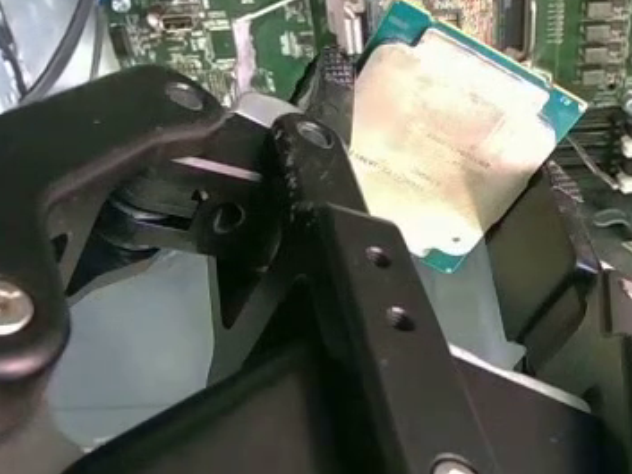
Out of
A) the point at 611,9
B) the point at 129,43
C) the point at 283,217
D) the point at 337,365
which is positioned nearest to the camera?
the point at 337,365

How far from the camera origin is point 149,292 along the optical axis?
329 millimetres

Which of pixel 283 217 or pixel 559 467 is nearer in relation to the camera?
pixel 559 467

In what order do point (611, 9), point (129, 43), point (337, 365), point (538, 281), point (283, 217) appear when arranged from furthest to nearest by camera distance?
point (129, 43) > point (611, 9) > point (538, 281) > point (283, 217) > point (337, 365)

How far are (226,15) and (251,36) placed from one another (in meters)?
0.014

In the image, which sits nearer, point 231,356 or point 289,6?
point 231,356

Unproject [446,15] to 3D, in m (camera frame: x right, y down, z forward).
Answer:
(0.055, -0.094, 0.291)

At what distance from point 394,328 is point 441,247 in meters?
0.083

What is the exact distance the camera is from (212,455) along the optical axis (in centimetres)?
6.4

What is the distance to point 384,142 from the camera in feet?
0.468

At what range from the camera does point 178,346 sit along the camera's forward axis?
0.969ft

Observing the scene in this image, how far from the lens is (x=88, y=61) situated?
0.341 meters

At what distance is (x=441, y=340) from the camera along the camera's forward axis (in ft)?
0.258

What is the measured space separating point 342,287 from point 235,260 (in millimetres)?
34

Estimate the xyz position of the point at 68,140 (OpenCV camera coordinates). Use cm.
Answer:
(-2.9, -1.2, 8.6)

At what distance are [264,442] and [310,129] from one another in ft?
0.195

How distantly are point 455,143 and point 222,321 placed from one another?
0.200ft

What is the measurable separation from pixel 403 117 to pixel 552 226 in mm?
36

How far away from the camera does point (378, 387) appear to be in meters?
0.069

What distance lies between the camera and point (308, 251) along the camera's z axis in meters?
0.090

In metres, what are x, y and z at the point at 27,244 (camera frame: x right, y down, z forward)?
(-0.027, 0.001, 0.071)

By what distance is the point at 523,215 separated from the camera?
14.4 centimetres

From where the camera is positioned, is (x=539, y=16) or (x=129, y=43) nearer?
(x=539, y=16)
